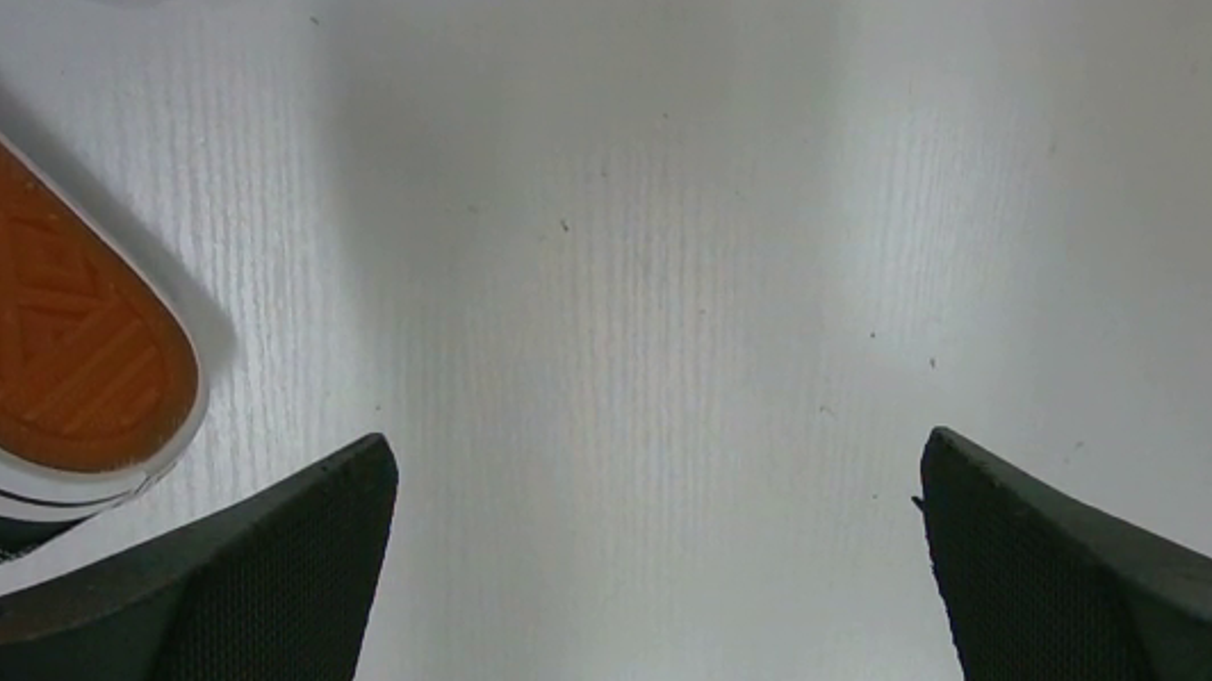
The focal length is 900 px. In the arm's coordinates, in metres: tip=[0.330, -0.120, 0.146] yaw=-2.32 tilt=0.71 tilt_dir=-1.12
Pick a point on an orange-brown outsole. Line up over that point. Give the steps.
Orange-brown outsole: at (51, 351)
Going straight down, the gripper lands at: (523, 304)
Offset right in the picture ≈ -0.114 m
Offset up in the picture ≈ 0.004 m
Picture right, in the arm's axes = (cos(yaw), sin(yaw)) = (cos(-2.32), sin(-2.32)) = (-0.681, -0.732)
Picture up, in the arm's axes = (-sin(yaw), cos(yaw)) = (0.732, -0.681)
Move = offset right × picture right + offset up × picture up = -0.114 × (-0.681, -0.732) + 0.004 × (0.732, -0.681) = (0.081, 0.081) m
New position = tip + move = (0.330, -0.120) + (0.081, 0.081) = (0.411, -0.039) m
Distance to move = √(0.081² + 0.081²) = 0.115 m
Already lined up (within 0.02 m)? 0.115 ≥ 0.02, so no
